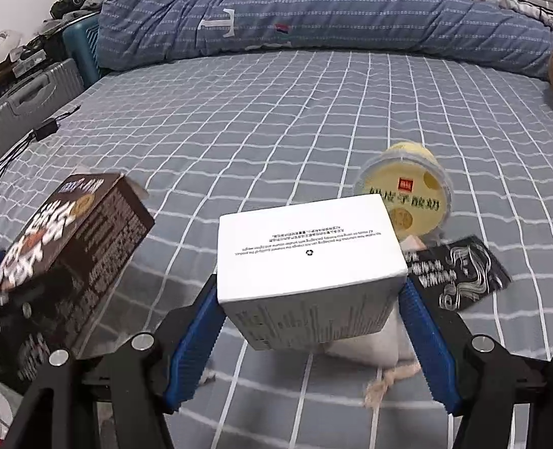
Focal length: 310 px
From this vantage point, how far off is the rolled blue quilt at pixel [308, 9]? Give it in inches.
25.9

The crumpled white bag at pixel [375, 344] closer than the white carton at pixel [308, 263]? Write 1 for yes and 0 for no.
0

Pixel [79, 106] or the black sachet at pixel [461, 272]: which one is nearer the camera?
black sachet at pixel [461, 272]

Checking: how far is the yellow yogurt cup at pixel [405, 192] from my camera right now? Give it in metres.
0.235

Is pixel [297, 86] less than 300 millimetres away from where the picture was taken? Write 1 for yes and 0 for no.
0

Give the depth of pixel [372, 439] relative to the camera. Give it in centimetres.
15.3

